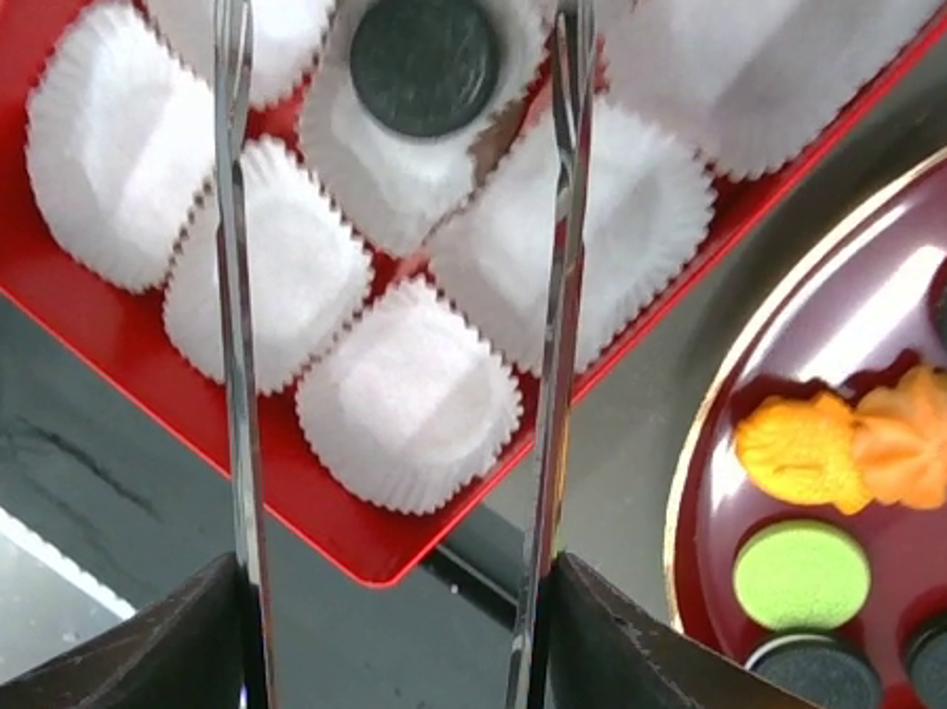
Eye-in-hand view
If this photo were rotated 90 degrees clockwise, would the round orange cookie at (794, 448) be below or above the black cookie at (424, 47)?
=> below
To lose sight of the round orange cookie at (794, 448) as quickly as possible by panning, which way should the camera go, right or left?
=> left
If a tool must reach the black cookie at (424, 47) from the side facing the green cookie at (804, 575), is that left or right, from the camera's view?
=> right
